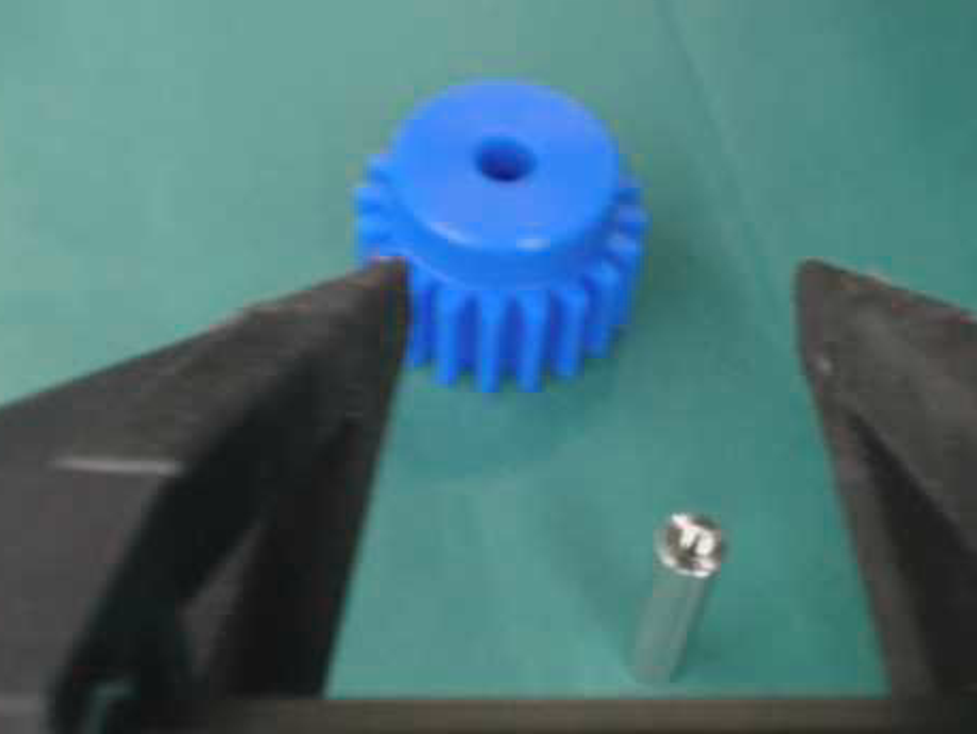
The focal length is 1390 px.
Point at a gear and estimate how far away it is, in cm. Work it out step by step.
Location: (506, 199)
Endpoints: (439, 94), (569, 375)
Apparent size = √((569 − 439)² + (375 − 94)²) = 310 px
Real size ≈ 6.9 cm
Distance = focal length × real size ÷ apparent size = 1390 × 6.9 ÷ 310 = 30.9 cm
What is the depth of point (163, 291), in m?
0.320
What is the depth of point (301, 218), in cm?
33.8
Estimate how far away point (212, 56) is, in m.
0.371
